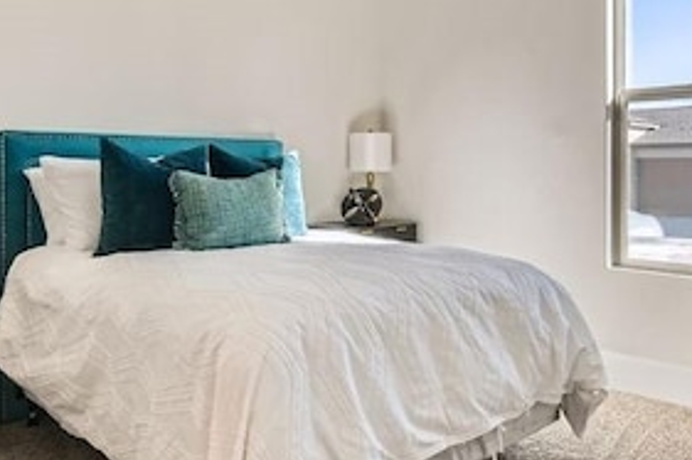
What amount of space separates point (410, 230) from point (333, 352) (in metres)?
2.67

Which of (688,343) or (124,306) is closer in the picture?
(124,306)

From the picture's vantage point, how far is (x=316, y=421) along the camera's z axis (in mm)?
1855

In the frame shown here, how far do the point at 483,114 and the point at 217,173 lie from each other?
65.1 inches

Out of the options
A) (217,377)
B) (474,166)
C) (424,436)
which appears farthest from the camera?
(474,166)

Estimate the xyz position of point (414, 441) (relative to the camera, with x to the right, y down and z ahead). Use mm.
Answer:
(203, 594, 2086)

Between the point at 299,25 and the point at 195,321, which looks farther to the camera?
the point at 299,25

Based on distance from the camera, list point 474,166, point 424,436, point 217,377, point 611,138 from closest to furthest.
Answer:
point 217,377
point 424,436
point 611,138
point 474,166

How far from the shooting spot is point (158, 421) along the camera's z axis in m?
1.93

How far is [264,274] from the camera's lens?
2326mm

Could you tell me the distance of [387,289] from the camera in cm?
218

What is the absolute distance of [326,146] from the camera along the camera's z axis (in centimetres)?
454

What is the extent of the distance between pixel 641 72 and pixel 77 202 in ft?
8.98

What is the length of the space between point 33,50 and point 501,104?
2419mm

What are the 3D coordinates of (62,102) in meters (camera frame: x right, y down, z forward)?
(-1.32, -0.62, 3.45)

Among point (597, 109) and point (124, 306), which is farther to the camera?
point (597, 109)

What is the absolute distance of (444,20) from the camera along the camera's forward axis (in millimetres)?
4297

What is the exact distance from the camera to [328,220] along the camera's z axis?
4.58 meters

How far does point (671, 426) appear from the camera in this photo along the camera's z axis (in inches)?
120

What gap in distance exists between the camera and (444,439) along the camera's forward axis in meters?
2.17

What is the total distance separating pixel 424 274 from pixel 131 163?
4.51ft

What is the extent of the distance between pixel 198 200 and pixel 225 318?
114 cm

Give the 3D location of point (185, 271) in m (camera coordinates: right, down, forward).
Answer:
(-0.52, 0.13, 2.43)
